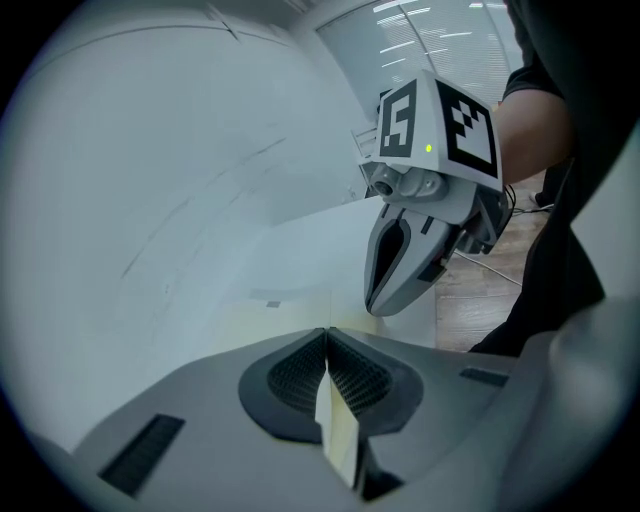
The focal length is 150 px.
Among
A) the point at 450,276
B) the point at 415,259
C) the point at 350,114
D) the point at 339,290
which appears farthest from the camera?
the point at 350,114

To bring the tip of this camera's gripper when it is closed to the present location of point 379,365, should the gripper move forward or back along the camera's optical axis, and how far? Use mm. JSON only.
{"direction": "back", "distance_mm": 54}

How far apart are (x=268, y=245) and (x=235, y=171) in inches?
14.21

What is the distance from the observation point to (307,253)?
399 millimetres

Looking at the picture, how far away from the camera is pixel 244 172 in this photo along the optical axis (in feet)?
1.907

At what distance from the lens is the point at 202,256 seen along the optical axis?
0.438m

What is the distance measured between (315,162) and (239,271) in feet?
3.105

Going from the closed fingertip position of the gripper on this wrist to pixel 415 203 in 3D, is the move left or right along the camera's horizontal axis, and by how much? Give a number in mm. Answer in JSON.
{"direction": "right", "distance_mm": 63}

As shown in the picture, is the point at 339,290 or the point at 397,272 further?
the point at 339,290

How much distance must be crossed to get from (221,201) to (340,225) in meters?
0.466

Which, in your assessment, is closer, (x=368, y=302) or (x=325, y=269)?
(x=368, y=302)

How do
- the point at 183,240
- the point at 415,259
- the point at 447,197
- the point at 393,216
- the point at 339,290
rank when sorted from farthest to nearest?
1. the point at 183,240
2. the point at 339,290
3. the point at 393,216
4. the point at 415,259
5. the point at 447,197

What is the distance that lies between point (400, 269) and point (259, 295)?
37.5cm

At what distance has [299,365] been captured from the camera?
7.3cm

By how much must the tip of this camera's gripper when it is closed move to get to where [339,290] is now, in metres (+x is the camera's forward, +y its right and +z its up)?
(0.164, 0.022, -0.014)

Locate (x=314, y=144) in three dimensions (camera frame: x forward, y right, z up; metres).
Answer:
(1.050, -0.070, 0.876)

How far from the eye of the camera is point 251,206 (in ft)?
1.997

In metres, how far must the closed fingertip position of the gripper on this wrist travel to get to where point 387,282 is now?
0.056

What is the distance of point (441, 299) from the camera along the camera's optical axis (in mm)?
748

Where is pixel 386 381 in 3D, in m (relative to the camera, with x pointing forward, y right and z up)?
(0.050, 0.027, -0.054)

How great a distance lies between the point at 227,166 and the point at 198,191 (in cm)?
17.2

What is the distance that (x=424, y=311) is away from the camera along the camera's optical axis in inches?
6.86

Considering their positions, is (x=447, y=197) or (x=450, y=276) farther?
(x=450, y=276)

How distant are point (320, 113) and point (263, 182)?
1200 mm

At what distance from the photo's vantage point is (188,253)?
0.400 metres

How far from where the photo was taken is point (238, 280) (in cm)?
49.6

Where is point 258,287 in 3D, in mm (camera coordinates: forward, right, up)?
(409, -186, -96)
